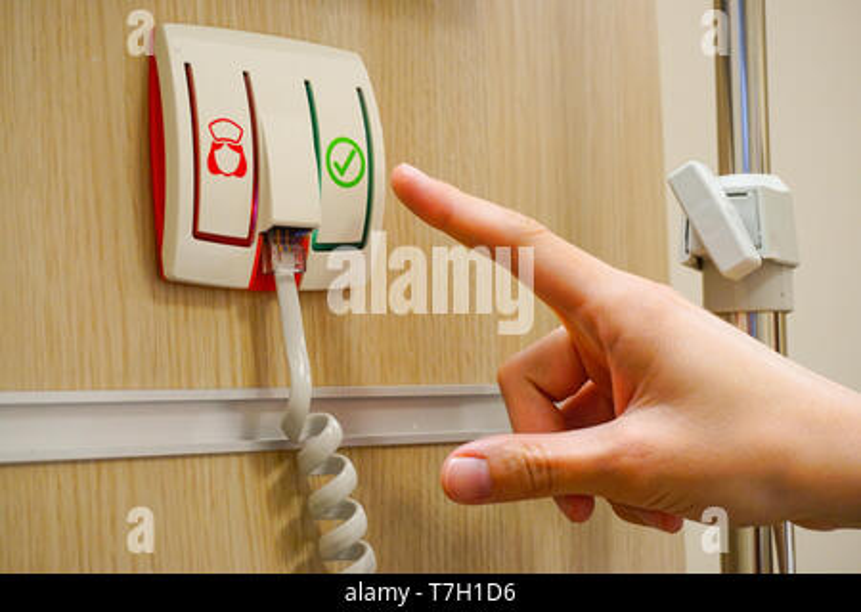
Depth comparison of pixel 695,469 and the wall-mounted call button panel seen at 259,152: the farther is the wall-mounted call button panel seen at 259,152.
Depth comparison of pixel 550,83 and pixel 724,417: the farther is pixel 550,83.
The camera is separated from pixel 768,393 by 392 mm.
